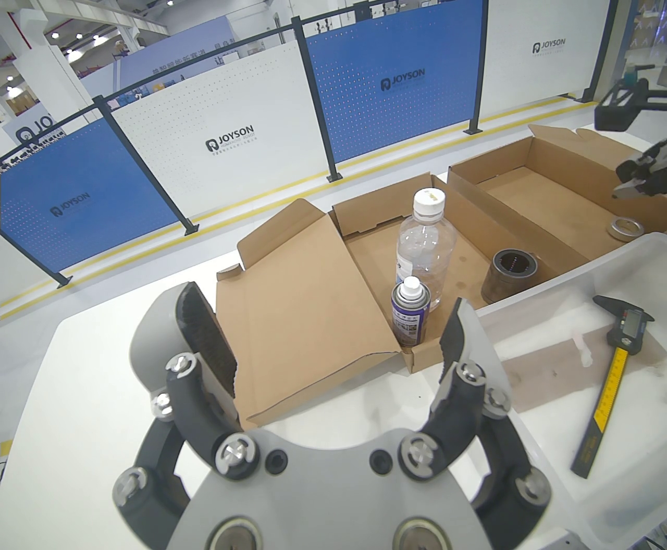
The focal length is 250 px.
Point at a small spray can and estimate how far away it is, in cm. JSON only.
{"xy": [410, 297], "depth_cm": 27.4}
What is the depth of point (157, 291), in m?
0.556
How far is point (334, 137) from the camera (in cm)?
218.9
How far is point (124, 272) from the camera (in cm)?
226.9
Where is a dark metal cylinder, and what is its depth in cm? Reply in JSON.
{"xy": [513, 268], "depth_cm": 32.7}
